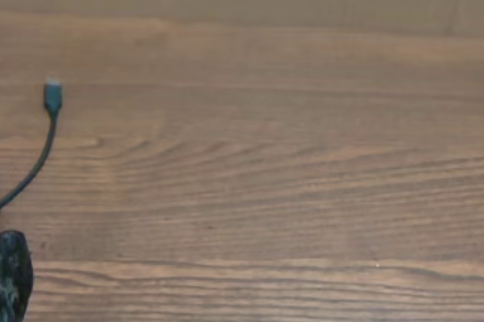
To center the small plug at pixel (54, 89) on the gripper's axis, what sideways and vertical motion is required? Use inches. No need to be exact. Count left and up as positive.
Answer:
7, -4
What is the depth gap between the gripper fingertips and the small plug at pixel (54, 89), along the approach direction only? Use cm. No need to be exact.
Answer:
30
